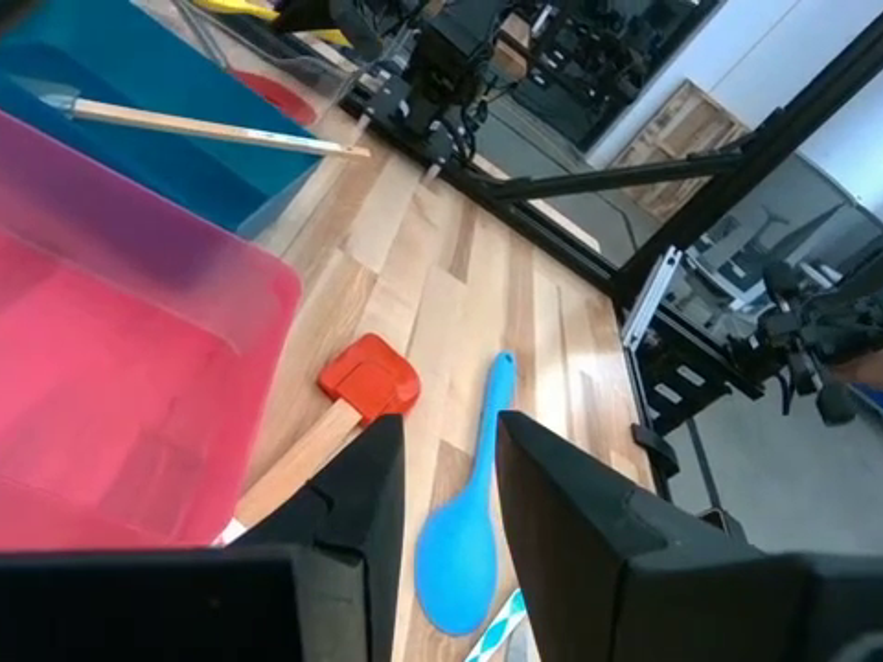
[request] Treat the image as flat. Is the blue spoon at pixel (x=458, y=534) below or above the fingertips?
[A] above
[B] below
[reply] B
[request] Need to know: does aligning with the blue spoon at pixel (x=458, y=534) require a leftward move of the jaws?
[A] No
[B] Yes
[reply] A
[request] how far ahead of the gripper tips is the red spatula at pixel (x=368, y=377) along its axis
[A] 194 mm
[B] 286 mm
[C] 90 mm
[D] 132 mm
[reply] B
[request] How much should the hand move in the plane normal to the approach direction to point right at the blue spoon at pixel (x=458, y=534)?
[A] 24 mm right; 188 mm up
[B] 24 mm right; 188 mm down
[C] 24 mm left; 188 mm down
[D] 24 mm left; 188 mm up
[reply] B
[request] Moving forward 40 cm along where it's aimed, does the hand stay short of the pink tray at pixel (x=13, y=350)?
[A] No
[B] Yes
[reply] A
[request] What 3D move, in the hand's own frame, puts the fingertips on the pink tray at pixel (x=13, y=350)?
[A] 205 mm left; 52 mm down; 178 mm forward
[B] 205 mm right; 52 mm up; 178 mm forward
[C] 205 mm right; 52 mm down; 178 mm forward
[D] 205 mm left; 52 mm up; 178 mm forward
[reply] A
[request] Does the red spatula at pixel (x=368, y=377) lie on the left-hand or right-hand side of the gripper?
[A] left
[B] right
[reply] A
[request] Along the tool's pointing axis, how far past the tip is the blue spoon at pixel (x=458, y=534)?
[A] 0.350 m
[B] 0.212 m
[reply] B
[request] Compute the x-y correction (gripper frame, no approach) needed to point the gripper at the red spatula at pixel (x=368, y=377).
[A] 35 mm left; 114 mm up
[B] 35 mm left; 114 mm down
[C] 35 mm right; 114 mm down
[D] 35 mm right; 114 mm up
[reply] B
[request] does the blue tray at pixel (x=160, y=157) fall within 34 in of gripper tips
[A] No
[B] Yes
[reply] B
